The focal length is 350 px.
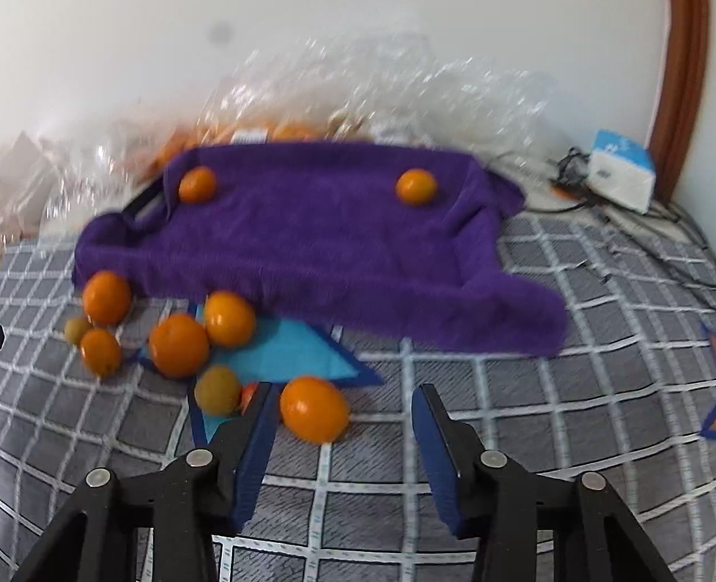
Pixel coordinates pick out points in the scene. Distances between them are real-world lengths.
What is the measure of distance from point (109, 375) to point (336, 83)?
40.8 cm

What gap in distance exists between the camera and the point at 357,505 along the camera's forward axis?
0.141m

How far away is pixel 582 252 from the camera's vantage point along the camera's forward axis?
0.255m

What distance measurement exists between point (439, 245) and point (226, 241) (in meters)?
0.173

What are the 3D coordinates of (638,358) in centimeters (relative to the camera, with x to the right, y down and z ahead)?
(18.9, 4.3, 17.5)

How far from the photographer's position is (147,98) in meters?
0.442

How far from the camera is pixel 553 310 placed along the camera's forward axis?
0.188 metres

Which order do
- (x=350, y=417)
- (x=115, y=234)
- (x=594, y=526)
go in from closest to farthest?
(x=594, y=526) < (x=350, y=417) < (x=115, y=234)

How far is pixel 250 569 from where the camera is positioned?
11.6cm

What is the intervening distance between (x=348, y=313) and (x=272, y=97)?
345mm

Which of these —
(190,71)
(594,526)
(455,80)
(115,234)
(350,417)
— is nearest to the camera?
(594,526)

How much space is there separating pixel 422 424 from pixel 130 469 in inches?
6.40

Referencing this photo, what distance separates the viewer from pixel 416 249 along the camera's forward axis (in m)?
0.262

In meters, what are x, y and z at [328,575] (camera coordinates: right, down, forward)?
(-0.012, 0.125, 0.116)

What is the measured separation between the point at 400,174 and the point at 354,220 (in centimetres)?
8.7

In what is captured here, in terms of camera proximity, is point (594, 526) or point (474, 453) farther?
point (474, 453)

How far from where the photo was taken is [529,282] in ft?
0.629

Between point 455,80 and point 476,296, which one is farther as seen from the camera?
point 455,80

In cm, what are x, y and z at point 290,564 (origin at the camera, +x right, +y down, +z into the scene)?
(-2.9, 12.2, 11.9)

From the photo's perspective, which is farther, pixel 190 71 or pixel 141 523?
pixel 190 71

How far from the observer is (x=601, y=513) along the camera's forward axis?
49 millimetres

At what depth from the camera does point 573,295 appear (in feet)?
0.741

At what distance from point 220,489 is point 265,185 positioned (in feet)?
1.077
